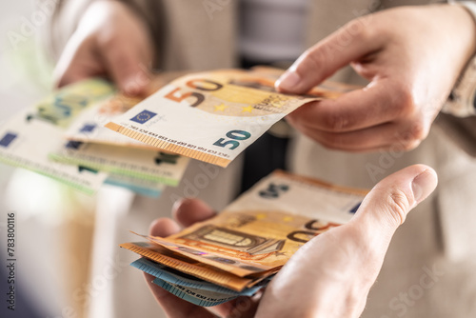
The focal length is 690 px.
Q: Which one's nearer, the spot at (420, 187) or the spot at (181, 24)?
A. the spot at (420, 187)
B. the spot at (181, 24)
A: A
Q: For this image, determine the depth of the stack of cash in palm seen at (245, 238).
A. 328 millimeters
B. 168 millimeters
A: A
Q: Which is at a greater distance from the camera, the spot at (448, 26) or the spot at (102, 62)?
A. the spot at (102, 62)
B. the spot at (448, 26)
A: A
